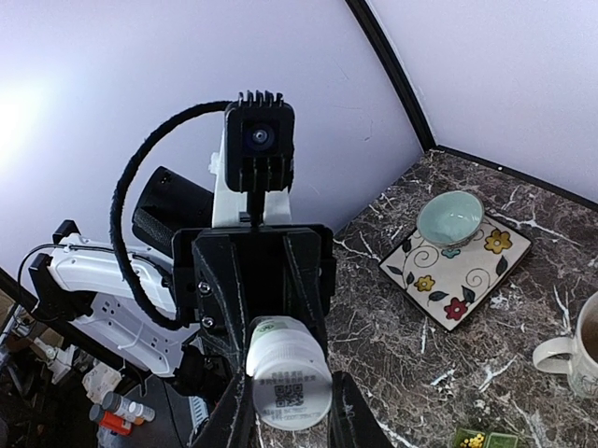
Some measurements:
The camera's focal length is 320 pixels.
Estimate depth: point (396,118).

It's 0.75 meters away.

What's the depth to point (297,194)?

Close to 0.73 meters.

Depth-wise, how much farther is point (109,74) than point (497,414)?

About 0.19 meters further away.

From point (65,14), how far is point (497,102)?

0.83 meters or so.

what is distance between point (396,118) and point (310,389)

The distance is about 0.78 meters.

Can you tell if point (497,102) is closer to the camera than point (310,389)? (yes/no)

no

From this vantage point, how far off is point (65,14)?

Close to 0.41 meters.

